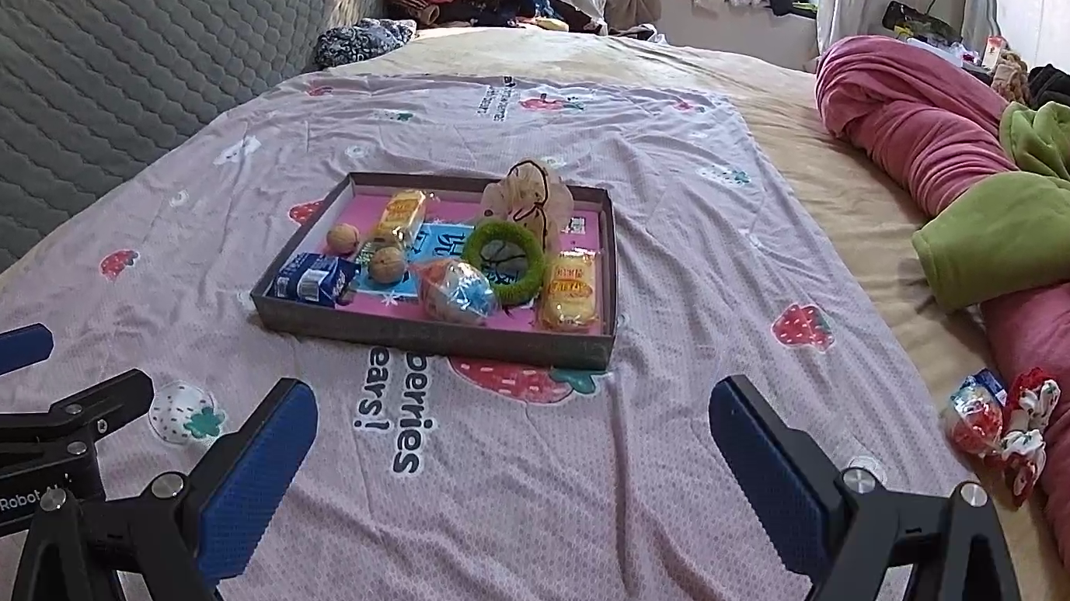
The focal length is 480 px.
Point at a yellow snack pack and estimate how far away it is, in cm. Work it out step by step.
Position in the image: (569, 294)
Opposite edges: (543, 290), (596, 290)
Size in pixels = 596 - 543 = 53 px
Physical size ≈ 4.2 cm
Distance = focal length × physical size / size in pixels = 480 × 4.2 / 53 = 38.0 cm
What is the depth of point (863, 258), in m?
0.468
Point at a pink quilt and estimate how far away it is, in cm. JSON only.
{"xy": [880, 112], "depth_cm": 65.2}
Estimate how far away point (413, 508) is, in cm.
23.8
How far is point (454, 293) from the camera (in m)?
0.350
